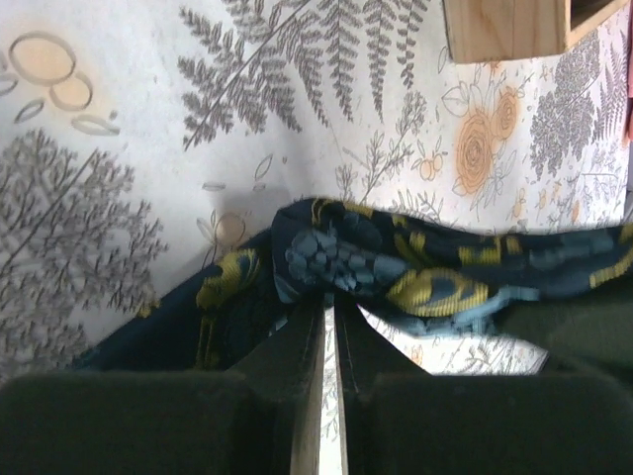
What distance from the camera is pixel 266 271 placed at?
5.12 inches

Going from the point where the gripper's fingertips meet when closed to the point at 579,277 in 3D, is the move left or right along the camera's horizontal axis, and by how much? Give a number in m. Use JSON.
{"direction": "right", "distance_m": 0.054}

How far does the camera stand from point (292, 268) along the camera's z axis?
125mm

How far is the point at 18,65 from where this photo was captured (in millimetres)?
88

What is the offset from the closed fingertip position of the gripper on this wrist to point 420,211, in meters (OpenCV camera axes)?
(0.044, -0.033, 0.049)

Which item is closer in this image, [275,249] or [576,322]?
[576,322]

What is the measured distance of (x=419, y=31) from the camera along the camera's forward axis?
17.5cm

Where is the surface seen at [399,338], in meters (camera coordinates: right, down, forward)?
(0.040, 0.049, 0.203)

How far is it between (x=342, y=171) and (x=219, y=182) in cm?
5.2

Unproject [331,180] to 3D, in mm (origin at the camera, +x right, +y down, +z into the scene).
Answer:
(6, -21, 154)

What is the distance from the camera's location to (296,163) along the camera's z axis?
14.1 cm

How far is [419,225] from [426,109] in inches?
3.45

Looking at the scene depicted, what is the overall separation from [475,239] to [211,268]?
7.3 centimetres

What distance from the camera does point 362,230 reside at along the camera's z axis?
0.124 meters

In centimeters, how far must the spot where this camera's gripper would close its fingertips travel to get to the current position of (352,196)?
4.0

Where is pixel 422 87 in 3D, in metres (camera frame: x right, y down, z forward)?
(0.046, -0.065, 0.183)

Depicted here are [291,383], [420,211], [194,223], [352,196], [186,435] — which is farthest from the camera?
[420,211]

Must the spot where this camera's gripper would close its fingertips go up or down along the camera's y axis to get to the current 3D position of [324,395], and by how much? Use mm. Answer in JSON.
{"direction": "down", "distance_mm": 43}

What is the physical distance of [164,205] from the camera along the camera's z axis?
11.3 centimetres

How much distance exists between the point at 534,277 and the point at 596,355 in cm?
2.9

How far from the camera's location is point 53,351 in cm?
10.1

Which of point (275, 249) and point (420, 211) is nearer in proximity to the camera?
point (275, 249)

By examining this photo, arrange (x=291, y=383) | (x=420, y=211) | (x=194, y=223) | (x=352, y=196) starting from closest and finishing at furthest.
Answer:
(x=291, y=383) → (x=194, y=223) → (x=352, y=196) → (x=420, y=211)

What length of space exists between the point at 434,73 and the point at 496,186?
94 millimetres

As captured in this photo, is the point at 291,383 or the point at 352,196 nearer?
the point at 291,383

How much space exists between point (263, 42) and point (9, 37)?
62mm

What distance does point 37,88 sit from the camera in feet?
0.297
